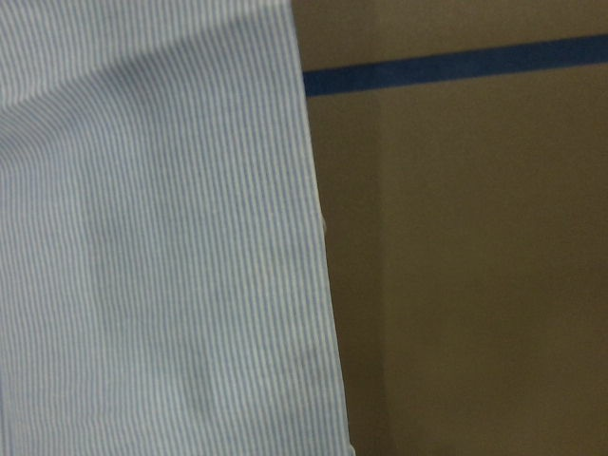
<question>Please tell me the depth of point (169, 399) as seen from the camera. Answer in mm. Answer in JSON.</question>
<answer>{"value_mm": 180}</answer>
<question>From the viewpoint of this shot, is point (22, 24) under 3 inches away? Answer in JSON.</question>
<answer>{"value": false}</answer>
